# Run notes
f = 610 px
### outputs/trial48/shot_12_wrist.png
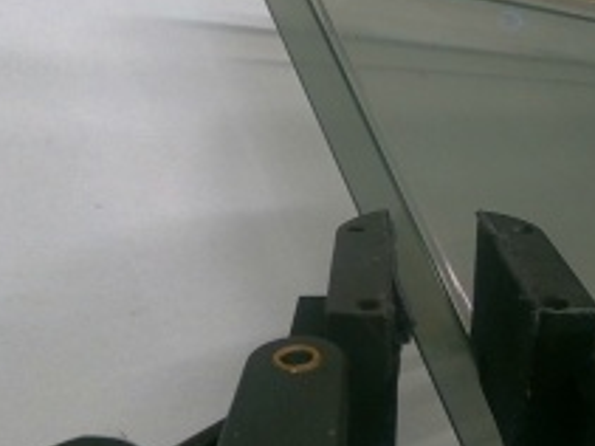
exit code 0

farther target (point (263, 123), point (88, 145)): Point (263, 123).
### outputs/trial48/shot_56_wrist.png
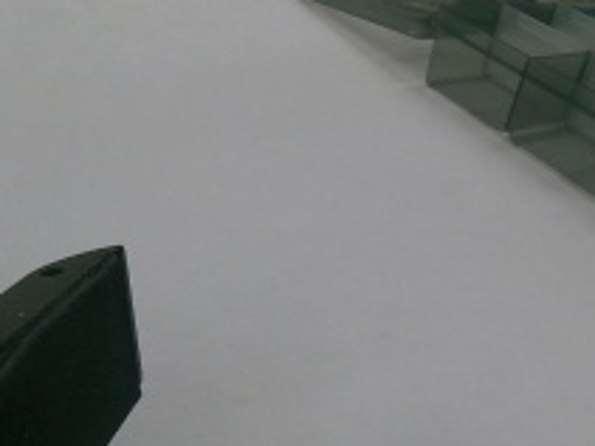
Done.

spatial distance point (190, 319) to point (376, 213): 8.7 cm.
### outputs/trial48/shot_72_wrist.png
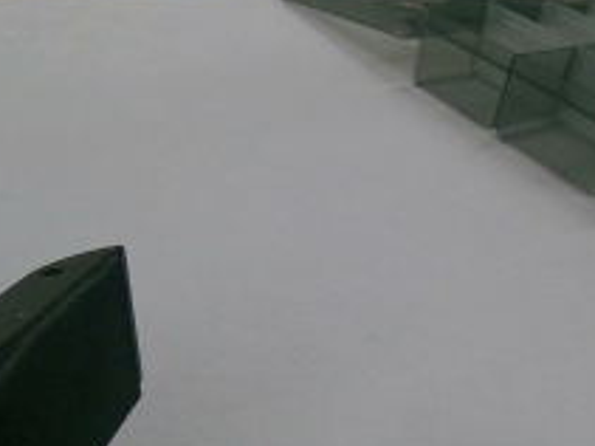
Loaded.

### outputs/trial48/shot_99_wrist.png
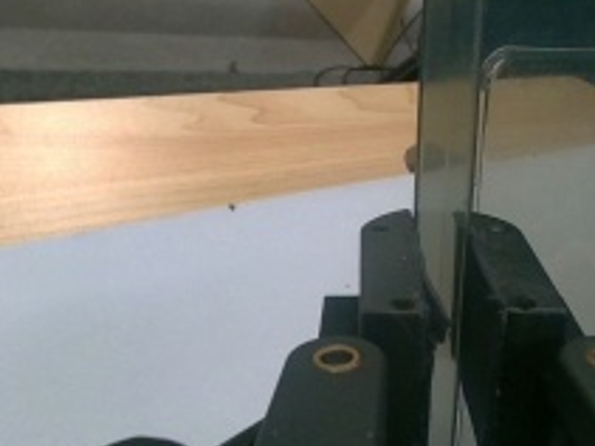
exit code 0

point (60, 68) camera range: 148.5 cm.
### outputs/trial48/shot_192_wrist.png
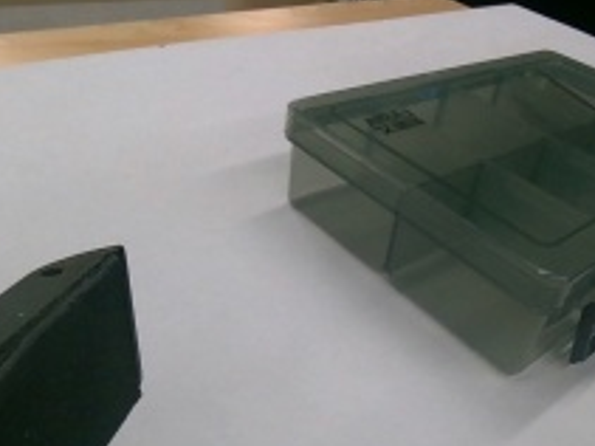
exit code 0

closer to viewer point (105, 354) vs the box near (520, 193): Point (105, 354).
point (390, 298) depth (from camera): 22.9 cm.
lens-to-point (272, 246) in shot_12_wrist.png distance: 13.4 cm.
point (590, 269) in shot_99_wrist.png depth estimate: 15.7 cm.
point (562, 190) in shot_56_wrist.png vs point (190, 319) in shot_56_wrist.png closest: Point (190, 319) in shot_56_wrist.png.
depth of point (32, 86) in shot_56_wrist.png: 28.0 cm.
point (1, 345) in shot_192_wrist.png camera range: 6.7 cm.
